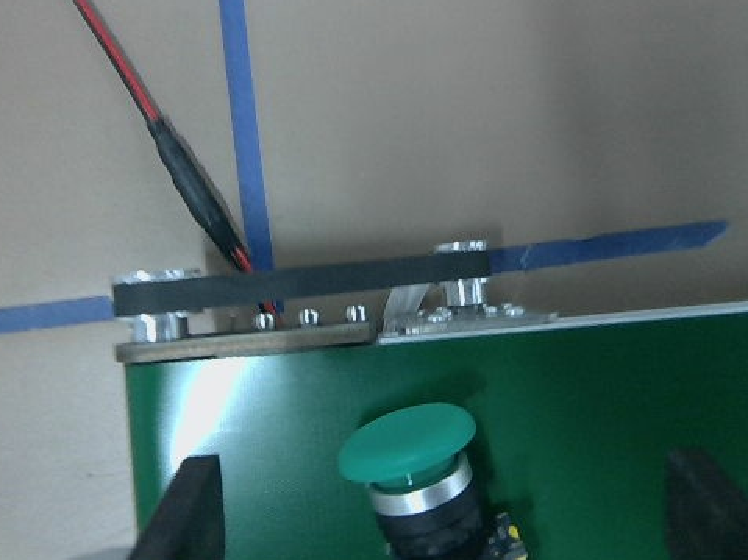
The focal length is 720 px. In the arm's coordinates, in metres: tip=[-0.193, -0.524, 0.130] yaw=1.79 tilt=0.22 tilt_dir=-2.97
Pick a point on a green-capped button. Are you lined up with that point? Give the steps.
Green-capped button: pixel (405, 448)
Spot straight below the gripper: (423, 423)
Gap right in the image ≈ -0.005 m
Gap up in the image ≈ -0.006 m
Image right, in the arm's axes = (cos(yaw), sin(yaw)) = (cos(1.79), sin(1.79)) = (-0.217, 0.976)
Image up, in the arm's axes = (-sin(yaw), cos(yaw)) = (-0.976, -0.217)
Move = gap right * image right + gap up * image up = -0.005 * (-0.217, 0.976) + (-0.006) * (-0.976, -0.217) = (0.007, -0.004) m
Goal = tip + move = (-0.193, -0.524) + (0.007, -0.004) = (-0.186, -0.528) m
Length of the move = sqrt(0.007^2 + (-0.004)^2) = 0.008 m
Lined up (within 0.02 m)? 0.008 < 0.02, so yes
